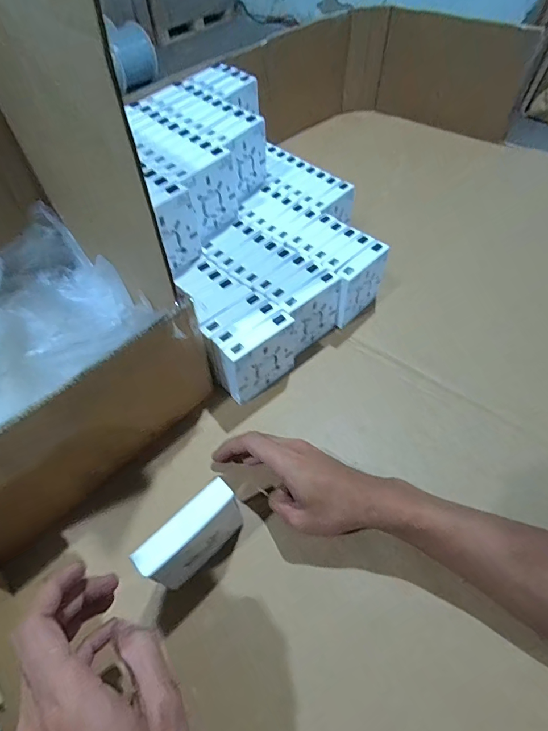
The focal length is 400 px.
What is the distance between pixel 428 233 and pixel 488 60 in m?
0.482

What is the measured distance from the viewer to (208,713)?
30.5 centimetres

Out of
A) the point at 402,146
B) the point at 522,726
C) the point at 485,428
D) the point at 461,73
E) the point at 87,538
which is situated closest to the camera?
the point at 522,726

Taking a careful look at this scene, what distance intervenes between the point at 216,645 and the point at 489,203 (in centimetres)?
64.9

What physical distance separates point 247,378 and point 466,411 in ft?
0.838

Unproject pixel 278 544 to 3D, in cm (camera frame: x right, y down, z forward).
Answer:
(0.4, 16.8, 37.4)

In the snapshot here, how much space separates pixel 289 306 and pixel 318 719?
366 millimetres

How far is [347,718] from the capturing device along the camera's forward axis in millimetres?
303

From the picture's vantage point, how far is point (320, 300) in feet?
1.553

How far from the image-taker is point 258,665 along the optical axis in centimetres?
32.2

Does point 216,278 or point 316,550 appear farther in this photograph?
point 216,278

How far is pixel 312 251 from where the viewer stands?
0.502 meters

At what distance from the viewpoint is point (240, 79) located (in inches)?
23.46

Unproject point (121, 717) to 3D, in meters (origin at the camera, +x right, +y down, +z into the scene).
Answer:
(-0.075, 0.174, 0.197)

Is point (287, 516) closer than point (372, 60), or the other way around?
point (287, 516)

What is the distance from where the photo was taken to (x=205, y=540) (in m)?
0.341

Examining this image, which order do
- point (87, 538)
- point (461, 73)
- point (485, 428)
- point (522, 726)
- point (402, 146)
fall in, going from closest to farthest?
point (522, 726), point (87, 538), point (485, 428), point (402, 146), point (461, 73)

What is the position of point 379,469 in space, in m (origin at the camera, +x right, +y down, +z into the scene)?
(0.112, 0.111, 0.421)

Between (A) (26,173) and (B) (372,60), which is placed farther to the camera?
(B) (372,60)

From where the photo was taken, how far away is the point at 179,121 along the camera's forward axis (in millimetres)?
523

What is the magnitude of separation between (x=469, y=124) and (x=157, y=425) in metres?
1.079

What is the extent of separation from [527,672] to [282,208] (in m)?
0.555

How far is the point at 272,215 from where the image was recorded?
1.799 ft
